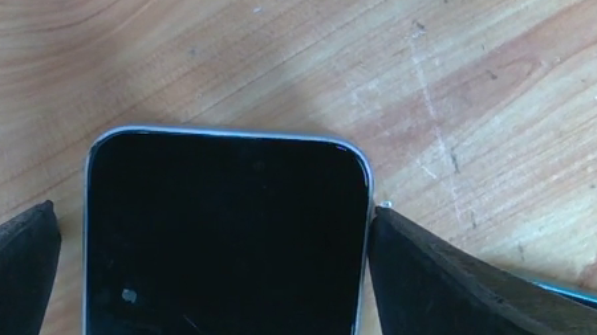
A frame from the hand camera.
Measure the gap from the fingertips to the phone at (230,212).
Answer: The gap between the jaw tips and the phone at (230,212) is about 0.7 centimetres.
